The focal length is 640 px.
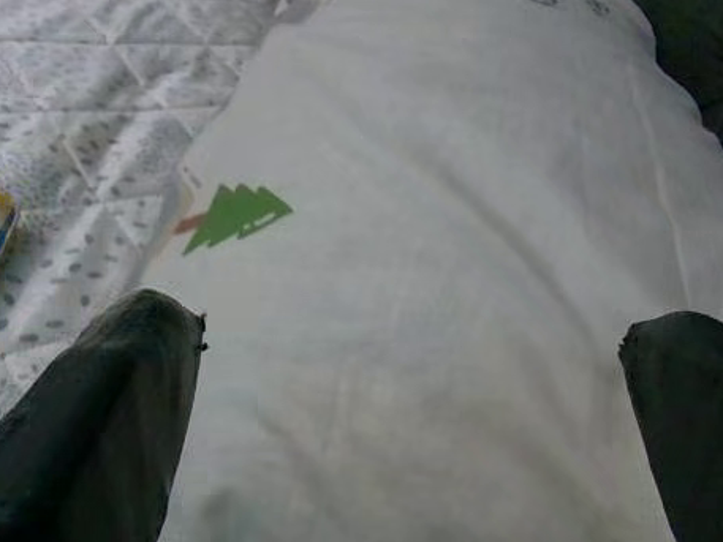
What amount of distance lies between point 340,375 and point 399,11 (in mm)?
249

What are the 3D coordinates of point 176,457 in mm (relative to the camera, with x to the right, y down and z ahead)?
(-27, 27, 92)

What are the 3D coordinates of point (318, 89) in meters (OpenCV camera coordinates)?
(-0.020, -0.085, 0.310)

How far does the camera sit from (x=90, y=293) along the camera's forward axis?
1.214 ft

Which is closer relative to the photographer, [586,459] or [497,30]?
[586,459]

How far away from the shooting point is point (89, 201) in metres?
0.426

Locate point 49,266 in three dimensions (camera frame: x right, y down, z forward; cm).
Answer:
(-18.0, -0.2, 37.4)

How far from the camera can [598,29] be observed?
0.393 metres

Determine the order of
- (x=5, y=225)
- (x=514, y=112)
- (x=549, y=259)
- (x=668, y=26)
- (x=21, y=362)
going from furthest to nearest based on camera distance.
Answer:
(x=668, y=26) > (x=5, y=225) > (x=21, y=362) > (x=514, y=112) > (x=549, y=259)

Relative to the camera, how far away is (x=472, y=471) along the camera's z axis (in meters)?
0.184

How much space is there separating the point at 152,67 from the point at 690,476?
1.906 ft

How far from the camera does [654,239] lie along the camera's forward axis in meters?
0.239

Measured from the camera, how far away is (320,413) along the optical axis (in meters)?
0.194

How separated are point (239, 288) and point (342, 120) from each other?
0.322ft

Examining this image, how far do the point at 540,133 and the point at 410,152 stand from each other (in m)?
0.058

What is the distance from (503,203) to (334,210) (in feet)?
0.203

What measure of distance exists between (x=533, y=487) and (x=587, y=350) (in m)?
0.047

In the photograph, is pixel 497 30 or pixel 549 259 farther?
pixel 497 30

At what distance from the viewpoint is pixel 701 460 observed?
82 millimetres

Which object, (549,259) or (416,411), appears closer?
(416,411)

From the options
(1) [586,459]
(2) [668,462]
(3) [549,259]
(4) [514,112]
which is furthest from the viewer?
(4) [514,112]

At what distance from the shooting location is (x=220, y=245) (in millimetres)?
248

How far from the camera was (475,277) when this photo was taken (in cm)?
21.4
